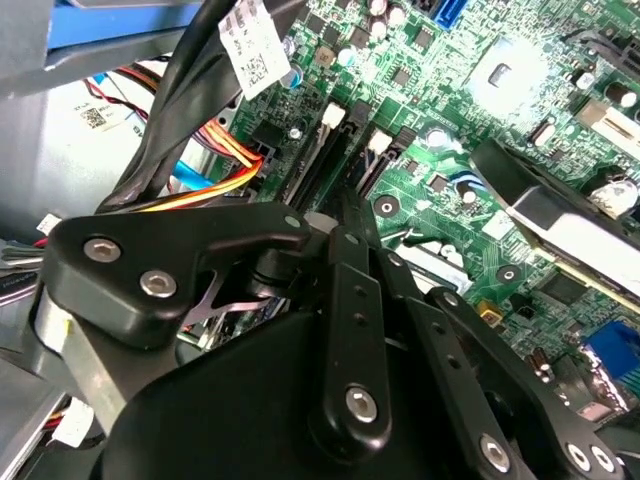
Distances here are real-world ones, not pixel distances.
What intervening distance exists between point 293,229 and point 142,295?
0.172 feet

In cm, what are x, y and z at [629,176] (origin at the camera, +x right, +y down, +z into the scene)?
(13.5, -2.6, 17.0)

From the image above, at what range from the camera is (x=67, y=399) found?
17.3 cm

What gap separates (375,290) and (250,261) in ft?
0.118

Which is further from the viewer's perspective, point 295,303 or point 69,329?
point 295,303

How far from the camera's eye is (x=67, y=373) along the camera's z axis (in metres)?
0.081

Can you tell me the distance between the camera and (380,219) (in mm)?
192

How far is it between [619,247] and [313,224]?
9.1 cm

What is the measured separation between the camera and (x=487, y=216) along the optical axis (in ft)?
0.612

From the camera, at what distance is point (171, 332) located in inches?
2.91

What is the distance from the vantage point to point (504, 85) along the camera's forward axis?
156 mm

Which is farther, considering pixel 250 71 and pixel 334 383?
pixel 250 71

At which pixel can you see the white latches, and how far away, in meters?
(332, 114), 0.147 meters

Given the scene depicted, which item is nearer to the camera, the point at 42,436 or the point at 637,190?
the point at 637,190

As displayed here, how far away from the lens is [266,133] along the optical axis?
164mm

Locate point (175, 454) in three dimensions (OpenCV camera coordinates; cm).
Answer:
(-1.9, 2.9, 5.2)

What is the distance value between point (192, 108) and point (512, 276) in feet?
0.569

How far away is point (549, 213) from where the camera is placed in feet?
0.357
